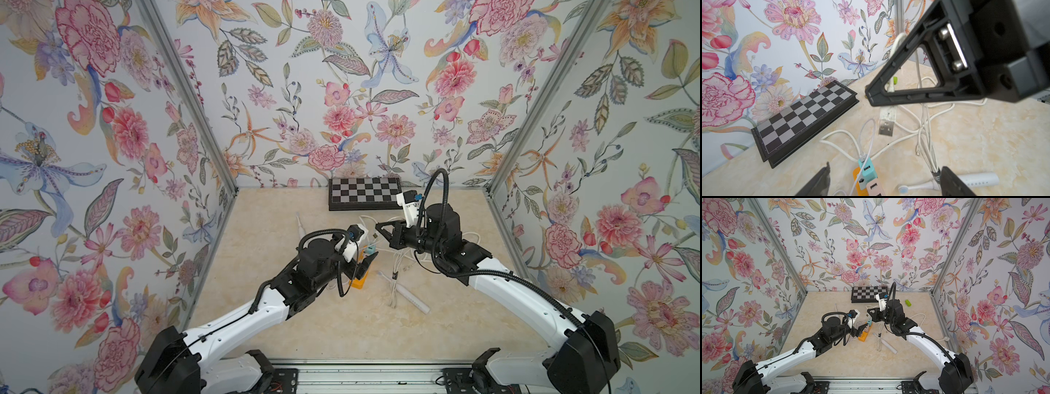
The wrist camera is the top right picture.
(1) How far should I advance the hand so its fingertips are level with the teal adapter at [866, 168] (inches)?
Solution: 4.7 in
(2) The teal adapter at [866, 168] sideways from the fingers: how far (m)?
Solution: 0.037 m to the left
